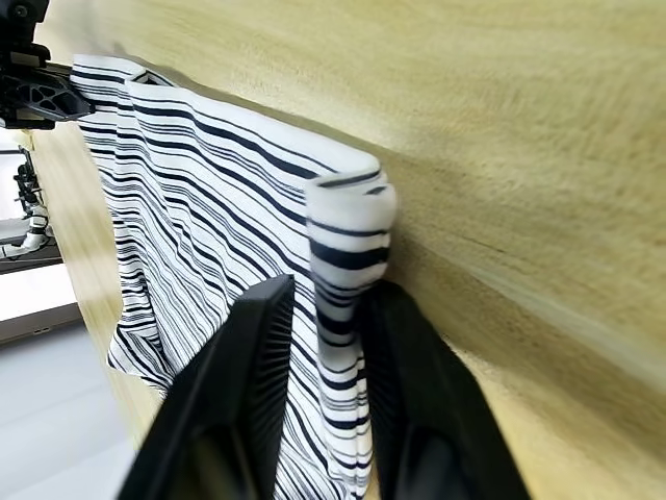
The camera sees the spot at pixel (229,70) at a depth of 13 cm.
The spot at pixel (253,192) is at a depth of 13 cm.
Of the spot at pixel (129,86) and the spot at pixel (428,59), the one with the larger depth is the spot at pixel (129,86).
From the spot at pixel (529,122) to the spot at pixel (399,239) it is 4 cm.
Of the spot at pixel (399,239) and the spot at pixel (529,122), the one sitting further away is the spot at pixel (399,239).
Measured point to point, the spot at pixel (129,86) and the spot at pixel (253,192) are 16 cm apart.
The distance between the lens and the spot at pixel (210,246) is 18 cm.
